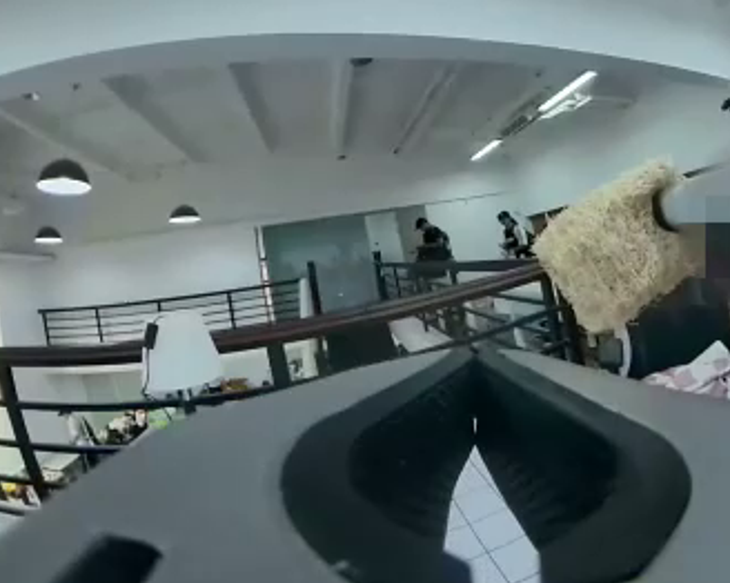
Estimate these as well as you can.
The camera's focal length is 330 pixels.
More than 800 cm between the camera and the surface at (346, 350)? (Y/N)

N

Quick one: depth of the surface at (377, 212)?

Approximately 622 cm

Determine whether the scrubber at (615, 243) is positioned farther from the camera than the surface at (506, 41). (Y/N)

N

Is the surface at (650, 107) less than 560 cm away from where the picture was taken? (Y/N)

Y

